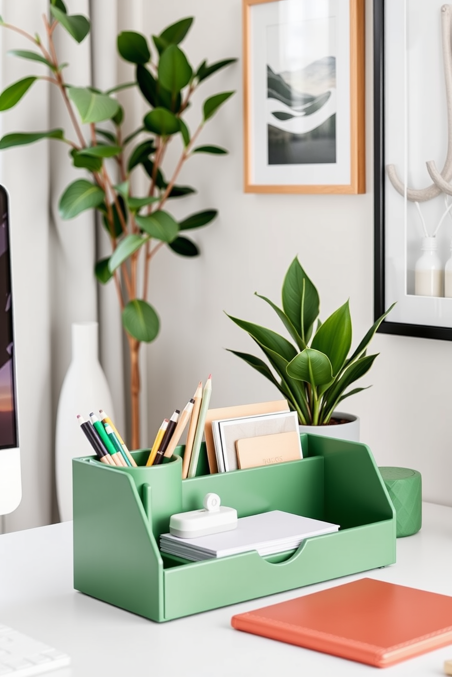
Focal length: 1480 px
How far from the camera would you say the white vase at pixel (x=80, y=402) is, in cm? 208.8 centimeters
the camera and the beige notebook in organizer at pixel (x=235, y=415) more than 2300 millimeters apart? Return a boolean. False
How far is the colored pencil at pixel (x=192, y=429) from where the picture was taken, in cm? 139.9 centimeters
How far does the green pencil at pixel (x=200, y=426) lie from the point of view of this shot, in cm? 139.6 centimeters
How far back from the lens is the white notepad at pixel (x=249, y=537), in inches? 53.2 inches
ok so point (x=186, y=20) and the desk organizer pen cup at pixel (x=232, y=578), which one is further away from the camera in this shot Point (x=186, y=20)
